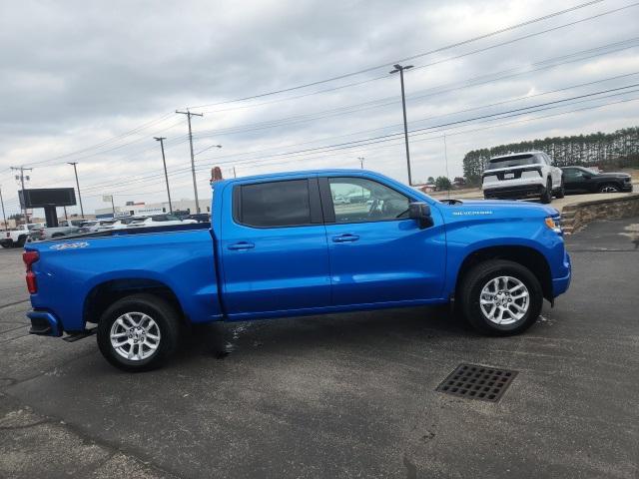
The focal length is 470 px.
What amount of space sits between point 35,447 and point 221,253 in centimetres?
208

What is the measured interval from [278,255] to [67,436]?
222 cm

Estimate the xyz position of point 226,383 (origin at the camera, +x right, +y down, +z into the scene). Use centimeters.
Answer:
(-85, 131, 426)

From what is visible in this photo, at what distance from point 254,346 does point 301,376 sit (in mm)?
1106

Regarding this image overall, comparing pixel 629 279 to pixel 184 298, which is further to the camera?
pixel 629 279

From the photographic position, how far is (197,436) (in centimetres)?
336

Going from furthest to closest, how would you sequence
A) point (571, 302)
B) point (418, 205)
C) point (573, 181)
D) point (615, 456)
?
point (573, 181), point (571, 302), point (418, 205), point (615, 456)

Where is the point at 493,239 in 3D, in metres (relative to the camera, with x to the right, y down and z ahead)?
(1.75, 0.01, 4.71)

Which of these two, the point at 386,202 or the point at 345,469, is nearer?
the point at 345,469

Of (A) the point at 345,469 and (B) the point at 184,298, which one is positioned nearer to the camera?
(A) the point at 345,469

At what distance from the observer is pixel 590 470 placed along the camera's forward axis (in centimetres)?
264

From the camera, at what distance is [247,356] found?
16.1ft

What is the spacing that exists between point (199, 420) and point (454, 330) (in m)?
2.90

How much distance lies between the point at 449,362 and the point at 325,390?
120 centimetres

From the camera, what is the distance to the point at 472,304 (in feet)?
15.6

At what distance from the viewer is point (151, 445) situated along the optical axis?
3.28 metres

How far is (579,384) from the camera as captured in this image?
3662 mm

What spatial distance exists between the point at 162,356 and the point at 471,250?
3.25m

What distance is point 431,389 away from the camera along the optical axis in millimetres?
3787

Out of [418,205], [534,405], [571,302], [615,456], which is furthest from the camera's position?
[571,302]

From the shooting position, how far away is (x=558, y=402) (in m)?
3.42

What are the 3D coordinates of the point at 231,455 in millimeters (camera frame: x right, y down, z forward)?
(-579, 1416, 3080)

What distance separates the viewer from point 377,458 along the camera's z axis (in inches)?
115
